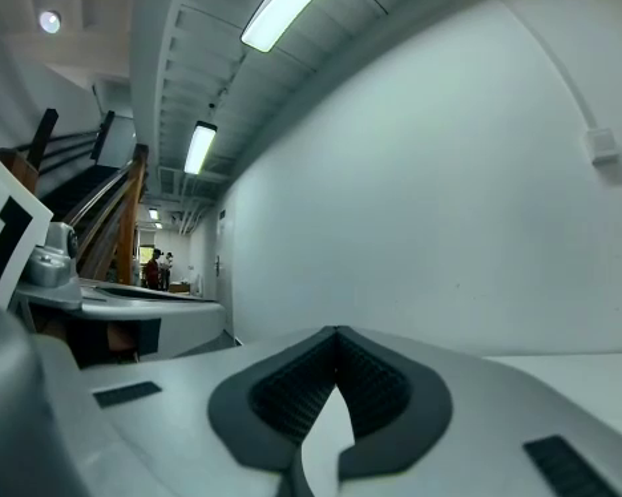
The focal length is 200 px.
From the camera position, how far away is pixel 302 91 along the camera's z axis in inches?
57.52

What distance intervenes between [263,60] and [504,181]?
1.826 meters

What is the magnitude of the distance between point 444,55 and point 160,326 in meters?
1.184

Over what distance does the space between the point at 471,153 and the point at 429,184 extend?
0.625 ft

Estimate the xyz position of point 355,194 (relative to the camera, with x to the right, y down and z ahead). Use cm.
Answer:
(22.3, -27.0, 96.4)

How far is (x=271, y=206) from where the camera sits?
5.684 feet

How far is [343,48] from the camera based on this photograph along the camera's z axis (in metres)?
1.046

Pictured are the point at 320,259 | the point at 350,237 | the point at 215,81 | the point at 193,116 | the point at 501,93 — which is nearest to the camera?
the point at 501,93

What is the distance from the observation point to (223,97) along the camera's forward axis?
5.046ft

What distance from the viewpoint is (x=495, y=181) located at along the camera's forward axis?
467 mm

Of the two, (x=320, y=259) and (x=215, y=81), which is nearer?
(x=320, y=259)

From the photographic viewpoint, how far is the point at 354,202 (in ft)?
3.177

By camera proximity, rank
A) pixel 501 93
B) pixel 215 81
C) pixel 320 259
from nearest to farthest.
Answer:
pixel 501 93 < pixel 320 259 < pixel 215 81

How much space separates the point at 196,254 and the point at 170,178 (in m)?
2.060

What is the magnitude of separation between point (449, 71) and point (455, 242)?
0.732 metres

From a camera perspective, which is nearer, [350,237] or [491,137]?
[491,137]

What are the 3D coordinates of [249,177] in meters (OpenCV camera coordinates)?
(-0.765, -0.847, 2.308)

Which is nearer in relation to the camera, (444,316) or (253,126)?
(444,316)

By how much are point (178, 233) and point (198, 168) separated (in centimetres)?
281.9

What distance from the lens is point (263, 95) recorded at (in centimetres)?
160.2

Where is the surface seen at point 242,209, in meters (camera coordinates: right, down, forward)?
(-0.854, -0.472, 2.411)

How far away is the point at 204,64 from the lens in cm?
119.6

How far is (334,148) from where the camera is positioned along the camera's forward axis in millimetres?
1101
